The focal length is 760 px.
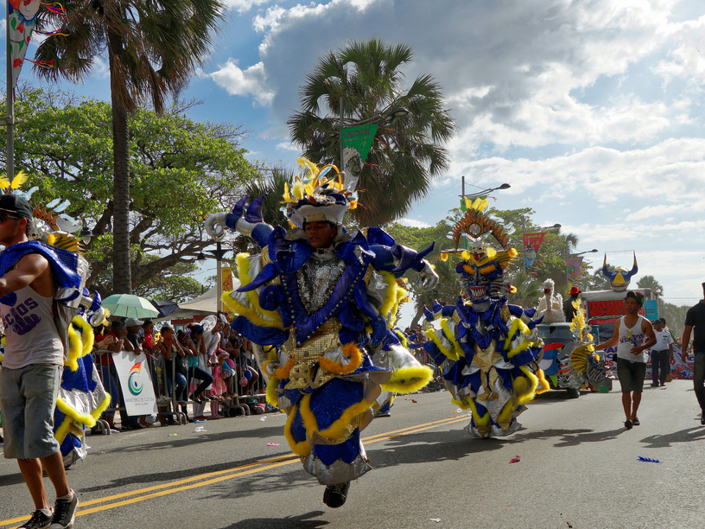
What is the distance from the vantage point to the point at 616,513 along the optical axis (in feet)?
16.9

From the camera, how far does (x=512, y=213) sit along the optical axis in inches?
2772

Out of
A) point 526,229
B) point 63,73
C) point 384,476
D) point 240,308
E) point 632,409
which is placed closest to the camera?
point 240,308

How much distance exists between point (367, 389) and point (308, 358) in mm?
450

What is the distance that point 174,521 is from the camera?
16.3 feet

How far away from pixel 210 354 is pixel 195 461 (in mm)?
6767

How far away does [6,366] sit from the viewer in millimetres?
4621

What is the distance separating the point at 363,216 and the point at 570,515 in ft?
63.1

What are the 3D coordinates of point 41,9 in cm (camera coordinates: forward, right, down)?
(1589, -643, -523)

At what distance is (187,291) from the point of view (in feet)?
134

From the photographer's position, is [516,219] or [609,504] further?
[516,219]

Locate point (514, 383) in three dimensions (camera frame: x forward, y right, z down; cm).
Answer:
(964, 205, 153)

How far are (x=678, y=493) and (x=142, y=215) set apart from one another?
81.5 feet

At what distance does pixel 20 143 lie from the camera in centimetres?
2609

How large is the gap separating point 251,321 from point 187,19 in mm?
13295

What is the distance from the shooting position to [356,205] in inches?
239

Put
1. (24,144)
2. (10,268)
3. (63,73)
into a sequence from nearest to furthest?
(10,268), (63,73), (24,144)

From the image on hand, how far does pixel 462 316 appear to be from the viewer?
10061mm

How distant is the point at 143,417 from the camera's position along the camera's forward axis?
12929 millimetres

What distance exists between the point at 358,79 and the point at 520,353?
17.1 m

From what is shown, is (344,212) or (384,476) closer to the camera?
(344,212)

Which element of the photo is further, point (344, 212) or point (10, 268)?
point (344, 212)

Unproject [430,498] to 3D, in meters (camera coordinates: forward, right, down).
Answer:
(5.72, 0.60, 1.79)
